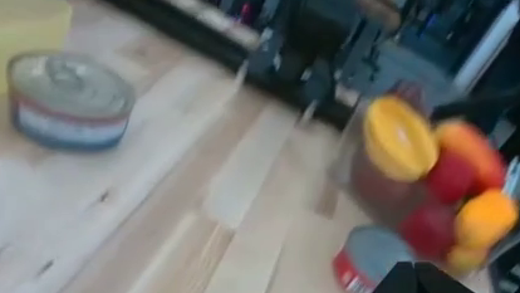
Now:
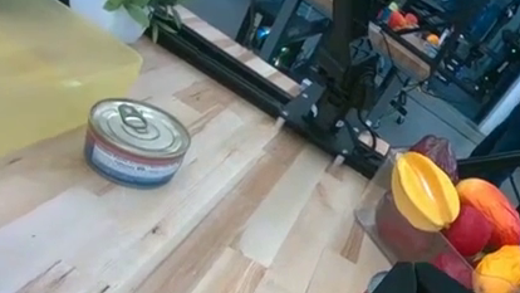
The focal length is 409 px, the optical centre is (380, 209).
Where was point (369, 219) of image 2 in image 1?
[344, 174]
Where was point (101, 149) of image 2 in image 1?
[28, 111]
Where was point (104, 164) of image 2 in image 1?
[36, 128]
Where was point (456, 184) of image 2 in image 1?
[432, 130]
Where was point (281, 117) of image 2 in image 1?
[242, 71]
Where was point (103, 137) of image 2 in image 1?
[29, 98]
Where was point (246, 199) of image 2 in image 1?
[208, 159]
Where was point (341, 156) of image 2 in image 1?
[310, 109]
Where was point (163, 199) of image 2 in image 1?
[111, 163]
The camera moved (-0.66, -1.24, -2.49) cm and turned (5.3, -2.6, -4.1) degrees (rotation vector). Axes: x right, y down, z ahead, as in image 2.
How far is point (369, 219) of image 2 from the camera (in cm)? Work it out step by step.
Same point in image 1: (344, 174)
Lens distortion: small
Corrected for the turn = (344, 174) rotated by (-5.3, 2.6, 4.1) degrees = (364, 210)
Parallax in y = 210 - 219 = -9 px, too small to triangulate
Estimated depth ~ 55.1 cm
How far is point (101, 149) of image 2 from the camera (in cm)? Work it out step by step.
Same point in image 1: (28, 111)
Lens distortion: too large to triangulate
Estimated depth ~ 35.3 cm
